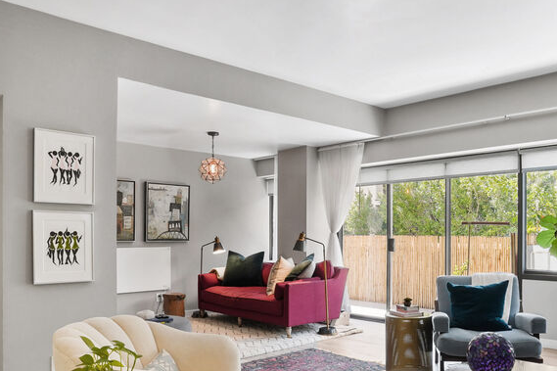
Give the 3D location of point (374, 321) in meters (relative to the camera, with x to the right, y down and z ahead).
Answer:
(1.29, 1.82, 6.57)

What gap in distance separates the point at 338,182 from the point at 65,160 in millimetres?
3816

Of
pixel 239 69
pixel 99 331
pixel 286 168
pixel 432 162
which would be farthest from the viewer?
pixel 286 168

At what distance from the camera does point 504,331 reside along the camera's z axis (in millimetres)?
3771

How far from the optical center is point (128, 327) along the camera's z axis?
9.07 feet

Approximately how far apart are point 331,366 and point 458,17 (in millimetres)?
3033

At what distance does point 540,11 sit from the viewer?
3462mm

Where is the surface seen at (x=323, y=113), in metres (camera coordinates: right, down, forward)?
(0.52, -0.79, 5.75)

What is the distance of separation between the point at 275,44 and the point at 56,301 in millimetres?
2589

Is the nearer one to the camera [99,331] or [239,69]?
[99,331]

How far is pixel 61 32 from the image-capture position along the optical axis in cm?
401

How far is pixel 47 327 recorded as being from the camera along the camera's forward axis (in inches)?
148

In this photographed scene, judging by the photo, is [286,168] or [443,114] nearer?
[443,114]

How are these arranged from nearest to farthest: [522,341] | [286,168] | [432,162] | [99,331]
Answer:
1. [99,331]
2. [522,341]
3. [432,162]
4. [286,168]

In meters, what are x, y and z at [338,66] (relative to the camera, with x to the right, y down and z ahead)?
(0.57, -1.08, 4.80)

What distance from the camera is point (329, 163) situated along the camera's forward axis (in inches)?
278

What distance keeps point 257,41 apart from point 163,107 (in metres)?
1.43

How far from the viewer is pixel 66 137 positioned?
392 cm

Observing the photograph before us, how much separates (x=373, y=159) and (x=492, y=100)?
183 cm

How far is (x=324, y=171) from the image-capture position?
23.5ft

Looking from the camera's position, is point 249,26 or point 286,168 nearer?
point 249,26

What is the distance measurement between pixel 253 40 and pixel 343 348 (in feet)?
10.1

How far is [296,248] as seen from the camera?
19.2ft
